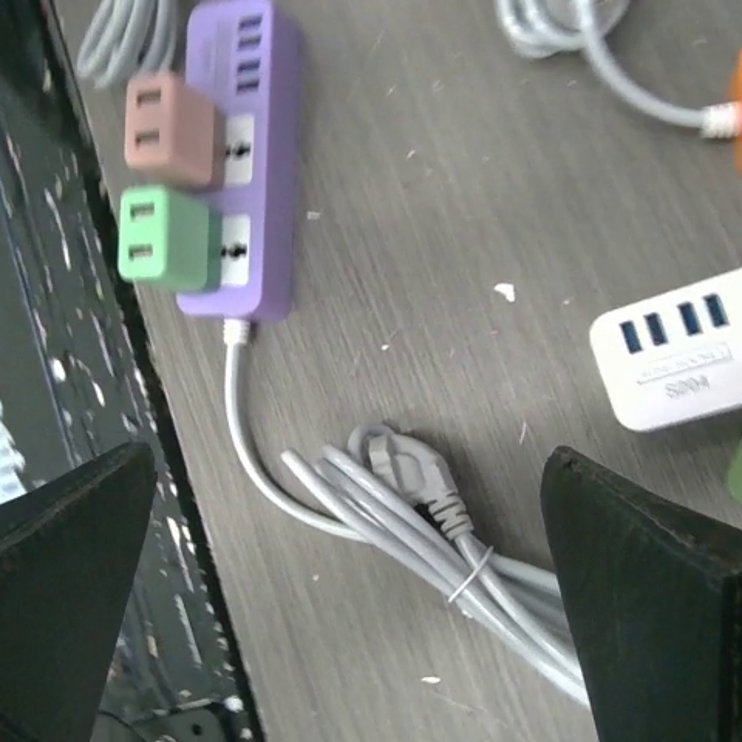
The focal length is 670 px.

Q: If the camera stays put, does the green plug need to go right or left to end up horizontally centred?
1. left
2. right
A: 2
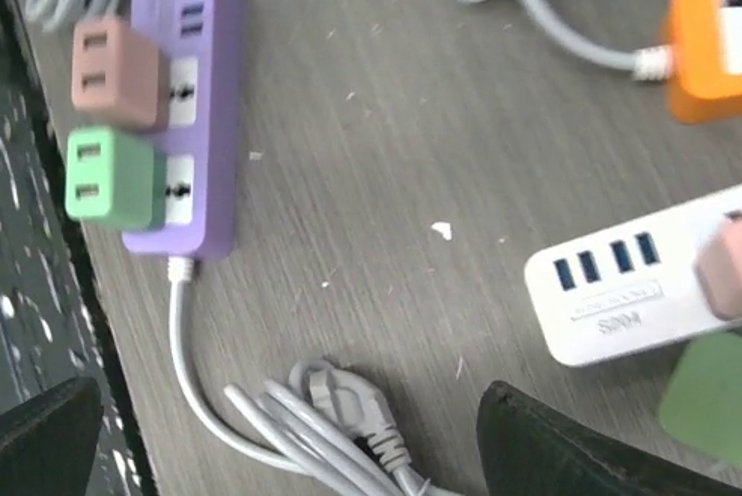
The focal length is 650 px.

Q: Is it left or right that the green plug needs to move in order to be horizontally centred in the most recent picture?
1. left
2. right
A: 2
